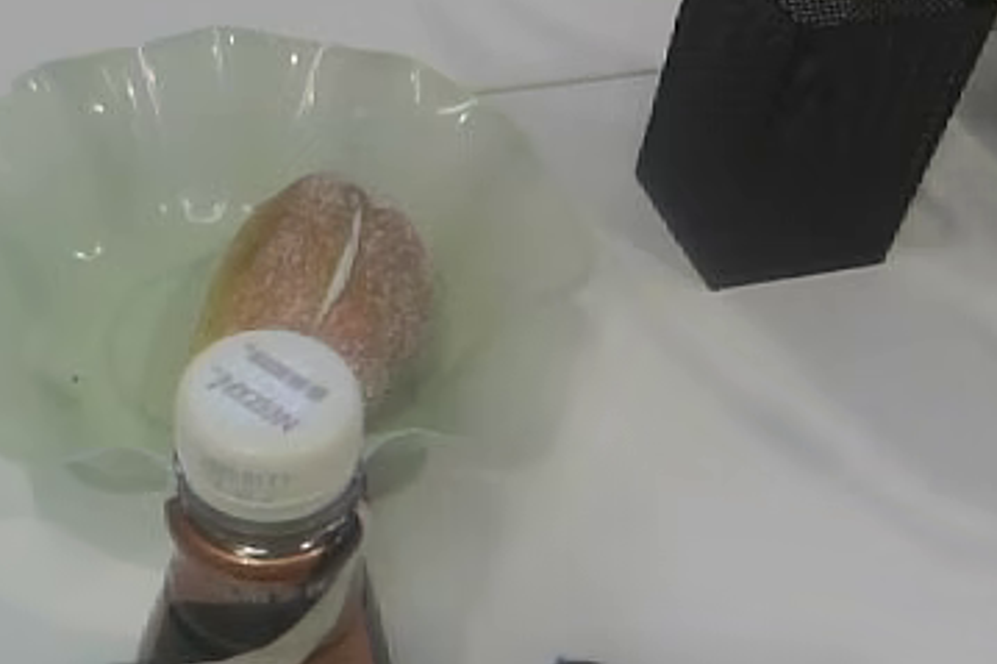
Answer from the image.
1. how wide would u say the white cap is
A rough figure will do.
around 0.03m
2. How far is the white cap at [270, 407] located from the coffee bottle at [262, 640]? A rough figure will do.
around 0.05m
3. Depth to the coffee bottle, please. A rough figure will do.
around 0.25m
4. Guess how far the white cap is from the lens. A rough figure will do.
around 0.23m
